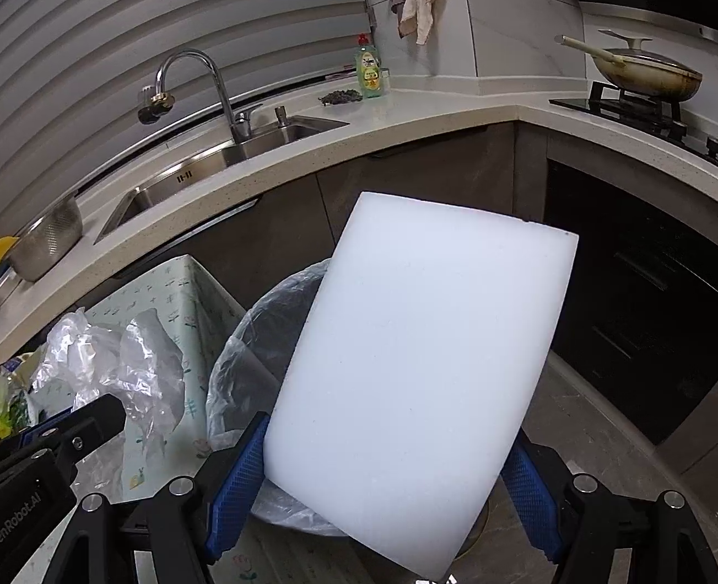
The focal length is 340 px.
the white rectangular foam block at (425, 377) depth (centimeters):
8.4
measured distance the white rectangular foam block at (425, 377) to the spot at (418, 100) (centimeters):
89.4
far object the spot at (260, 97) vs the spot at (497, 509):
spot at (260, 97)
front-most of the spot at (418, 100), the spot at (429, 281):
spot at (429, 281)
